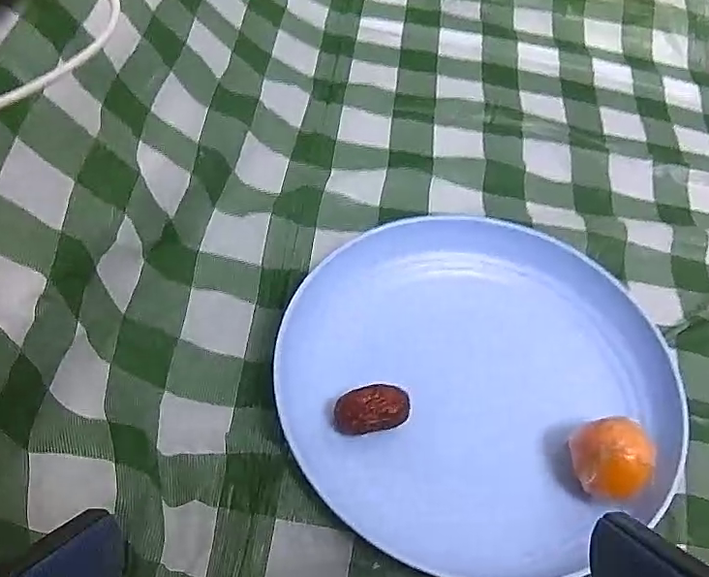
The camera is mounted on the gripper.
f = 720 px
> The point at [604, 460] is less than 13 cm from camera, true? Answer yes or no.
no
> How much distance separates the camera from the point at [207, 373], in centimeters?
I'd estimate 32.4 cm.
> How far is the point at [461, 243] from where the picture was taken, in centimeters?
That's 38.5 cm.
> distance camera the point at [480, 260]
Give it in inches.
Somewhere near 15.2 in.
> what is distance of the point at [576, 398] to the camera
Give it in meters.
0.345 m, roughly.
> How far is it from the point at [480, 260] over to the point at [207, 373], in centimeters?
approx 15.8 cm
